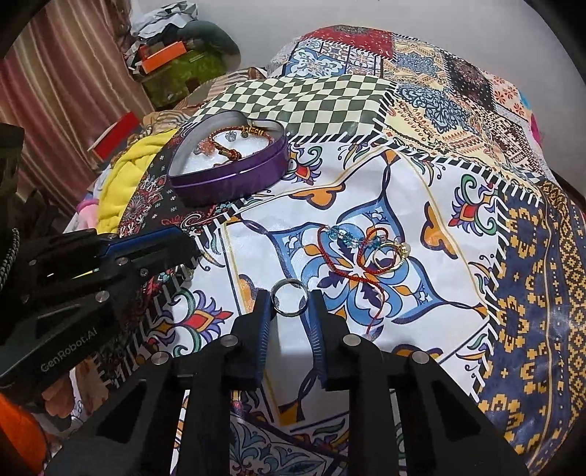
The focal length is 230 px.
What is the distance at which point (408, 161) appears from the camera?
134mm

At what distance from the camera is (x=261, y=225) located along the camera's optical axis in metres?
0.15

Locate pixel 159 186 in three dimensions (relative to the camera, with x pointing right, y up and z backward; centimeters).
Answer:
(-13.9, 6.1, -21.6)

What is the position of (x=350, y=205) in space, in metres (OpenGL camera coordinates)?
(0.044, 0.025, -0.150)

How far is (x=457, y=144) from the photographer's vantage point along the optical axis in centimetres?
14.5

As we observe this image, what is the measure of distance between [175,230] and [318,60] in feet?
1.58

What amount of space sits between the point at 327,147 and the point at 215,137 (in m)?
0.10

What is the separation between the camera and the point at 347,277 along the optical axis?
0.12 meters

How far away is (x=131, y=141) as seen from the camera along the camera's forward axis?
24.73 inches

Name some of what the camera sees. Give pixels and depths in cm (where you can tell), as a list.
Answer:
- patchwork bedspread (439, 190): 12.5 cm
- plain silver ring (289, 301)
- gold ring (387, 256)

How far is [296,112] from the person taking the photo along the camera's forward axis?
0.654 feet

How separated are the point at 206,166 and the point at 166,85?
147.2 centimetres

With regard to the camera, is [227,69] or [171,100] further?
[227,69]

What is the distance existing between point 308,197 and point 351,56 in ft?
1.57

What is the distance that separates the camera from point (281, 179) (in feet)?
0.59

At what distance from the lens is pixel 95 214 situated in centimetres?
41.7

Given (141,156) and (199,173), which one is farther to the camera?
(141,156)

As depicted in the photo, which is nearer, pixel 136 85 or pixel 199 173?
pixel 199 173
